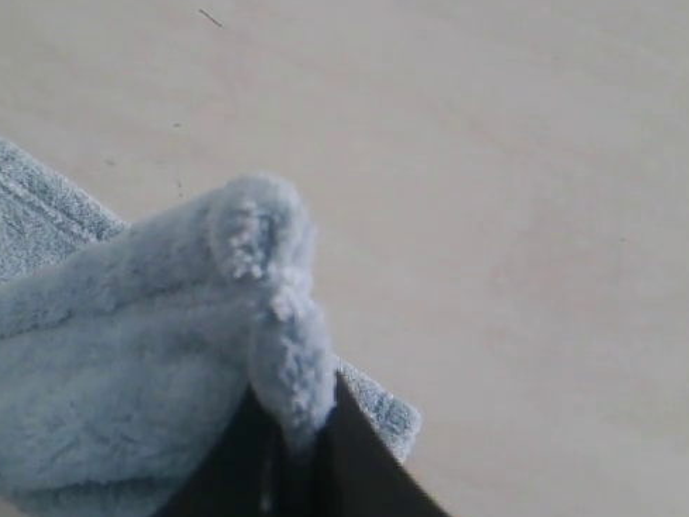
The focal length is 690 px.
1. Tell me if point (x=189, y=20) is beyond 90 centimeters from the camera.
no
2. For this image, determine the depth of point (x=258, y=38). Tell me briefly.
It's 43.3 centimeters away.
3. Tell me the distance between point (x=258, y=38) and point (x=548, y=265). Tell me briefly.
Estimated: 22.9 centimeters.
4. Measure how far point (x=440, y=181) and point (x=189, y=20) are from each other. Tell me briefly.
I'd say 18.5 centimeters.
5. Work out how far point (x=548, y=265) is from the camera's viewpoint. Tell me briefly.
It's about 43.8 centimeters away.
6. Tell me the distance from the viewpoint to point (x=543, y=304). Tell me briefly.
It's roughly 42.7 centimeters from the lens.
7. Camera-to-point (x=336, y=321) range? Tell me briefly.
It's roughly 38.2 centimeters from the lens.
